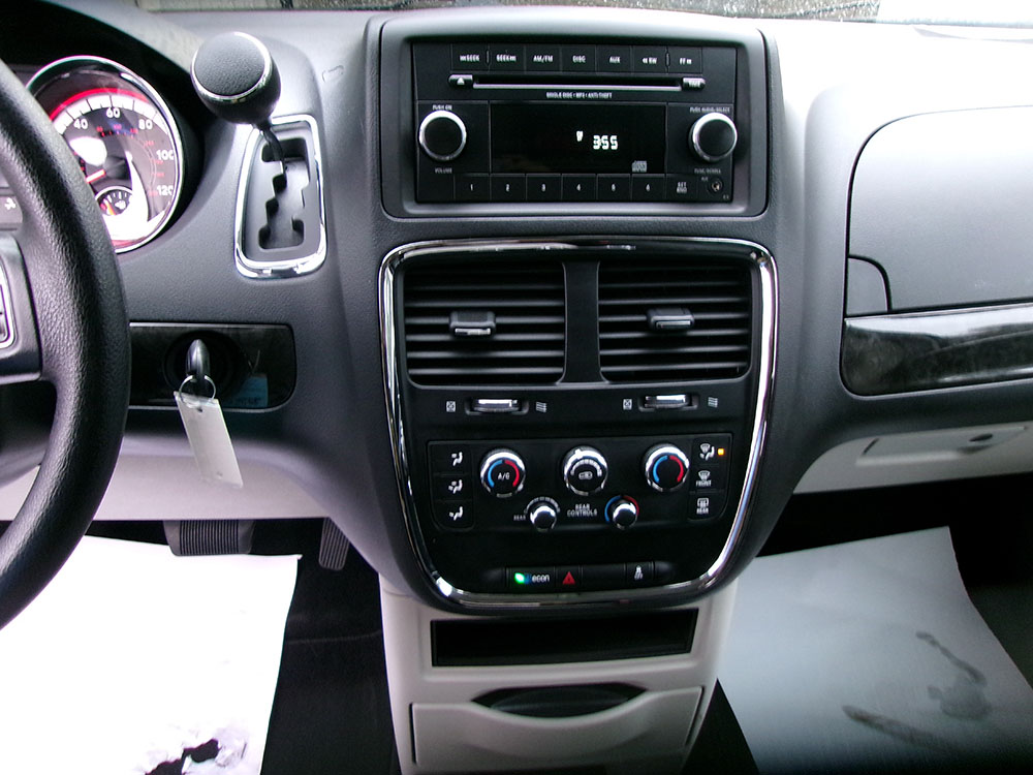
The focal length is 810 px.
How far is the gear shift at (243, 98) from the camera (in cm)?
43.2
